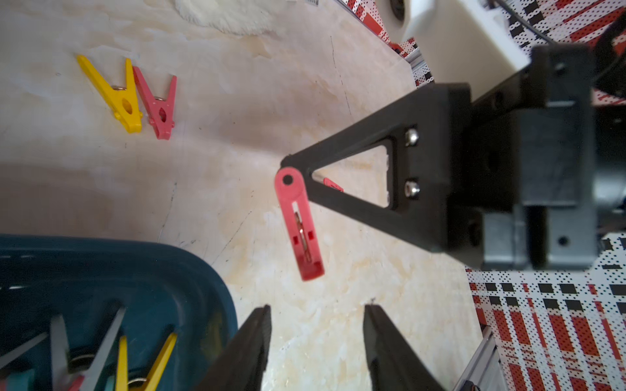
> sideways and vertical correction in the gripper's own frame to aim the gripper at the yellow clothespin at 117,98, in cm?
14.2 left, then 7.4 up
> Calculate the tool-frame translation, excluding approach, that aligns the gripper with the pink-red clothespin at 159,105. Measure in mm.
124 left, then 68 up
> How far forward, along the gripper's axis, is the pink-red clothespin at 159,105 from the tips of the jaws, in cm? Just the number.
12.2
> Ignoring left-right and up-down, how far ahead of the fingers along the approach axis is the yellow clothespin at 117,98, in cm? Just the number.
10.6
